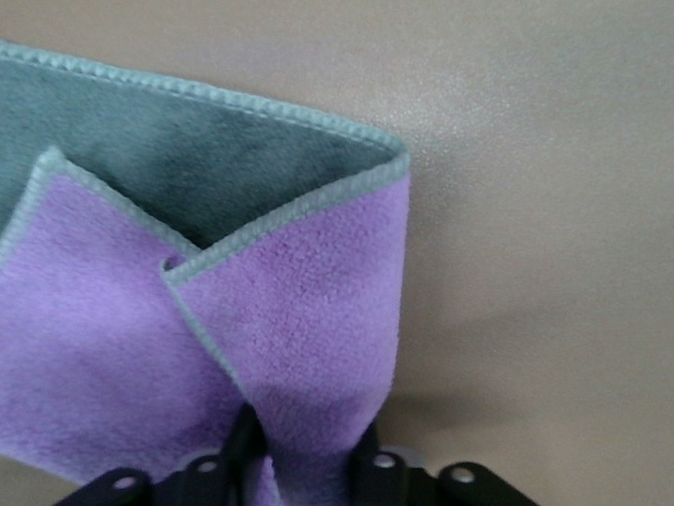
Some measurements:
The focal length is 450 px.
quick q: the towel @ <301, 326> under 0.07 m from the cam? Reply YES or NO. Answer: NO.
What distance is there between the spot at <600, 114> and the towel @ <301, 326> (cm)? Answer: About 11.2 cm.
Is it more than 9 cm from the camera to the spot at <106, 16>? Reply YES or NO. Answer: YES.
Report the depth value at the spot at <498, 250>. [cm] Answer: About 14.4 cm.
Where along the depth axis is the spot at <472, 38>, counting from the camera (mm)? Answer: About 133 mm.
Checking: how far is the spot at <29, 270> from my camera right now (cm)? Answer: About 14.3 cm.
